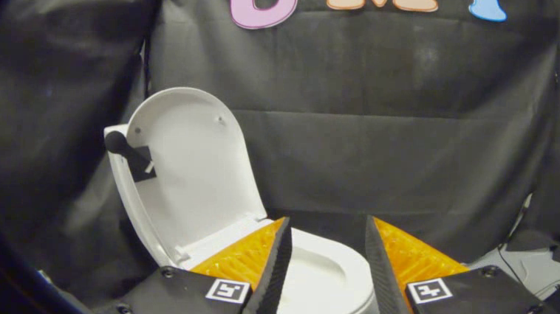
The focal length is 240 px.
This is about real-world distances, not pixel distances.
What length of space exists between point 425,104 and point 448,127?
109 millimetres

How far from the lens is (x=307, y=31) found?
63.0 cm

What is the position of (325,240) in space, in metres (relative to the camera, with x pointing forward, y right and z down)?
(0.504, 0.091, 0.216)

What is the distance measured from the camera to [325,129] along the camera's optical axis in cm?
69.8

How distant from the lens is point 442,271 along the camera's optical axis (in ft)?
0.25

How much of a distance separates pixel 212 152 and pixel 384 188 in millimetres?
510

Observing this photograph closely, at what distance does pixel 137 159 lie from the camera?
1.331 ft

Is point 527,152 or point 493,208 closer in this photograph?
point 527,152

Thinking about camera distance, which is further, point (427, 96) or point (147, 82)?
point (147, 82)

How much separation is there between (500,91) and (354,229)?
2.335 feet

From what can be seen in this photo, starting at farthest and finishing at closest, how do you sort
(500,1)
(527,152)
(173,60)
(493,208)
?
(173,60)
(493,208)
(527,152)
(500,1)

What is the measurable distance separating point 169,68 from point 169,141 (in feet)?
1.82

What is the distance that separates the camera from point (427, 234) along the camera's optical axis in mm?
687

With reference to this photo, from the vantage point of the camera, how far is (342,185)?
2.396 ft

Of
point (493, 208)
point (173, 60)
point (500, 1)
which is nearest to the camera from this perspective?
point (500, 1)

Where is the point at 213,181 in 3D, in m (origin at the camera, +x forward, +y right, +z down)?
(0.580, -0.166, 0.072)

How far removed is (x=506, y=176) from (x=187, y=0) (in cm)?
141.9

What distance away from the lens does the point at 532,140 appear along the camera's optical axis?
46.7cm

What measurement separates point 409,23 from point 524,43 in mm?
430

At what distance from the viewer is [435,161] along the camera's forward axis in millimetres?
616

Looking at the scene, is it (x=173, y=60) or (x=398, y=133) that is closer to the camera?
(x=398, y=133)

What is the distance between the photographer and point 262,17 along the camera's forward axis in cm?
67.1

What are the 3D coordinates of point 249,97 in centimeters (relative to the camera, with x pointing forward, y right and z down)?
(77.2, -10.6, -21.9)
